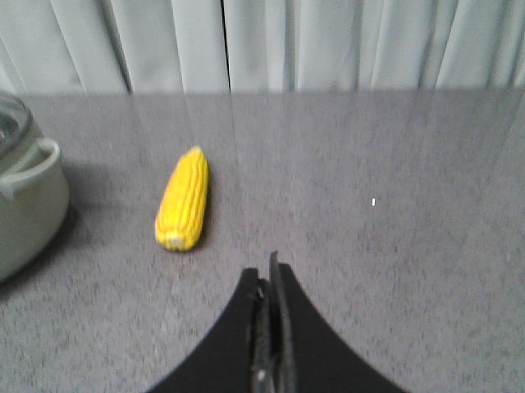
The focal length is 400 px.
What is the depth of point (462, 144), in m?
0.603
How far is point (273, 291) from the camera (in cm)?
9.7
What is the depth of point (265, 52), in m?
0.735
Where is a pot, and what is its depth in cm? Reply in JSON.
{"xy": [34, 184], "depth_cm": 40.5}
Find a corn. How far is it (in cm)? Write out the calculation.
Position in the image: (183, 205)
Endpoints: (164, 194), (205, 202)
Size in the image = √((205 − 164)² + (202 − 194)²) = 42 px
True size ≈ 4.8 cm
Distance = focal length × true size / size in the image = 400 × 4.8 / 42 = 45.7 cm
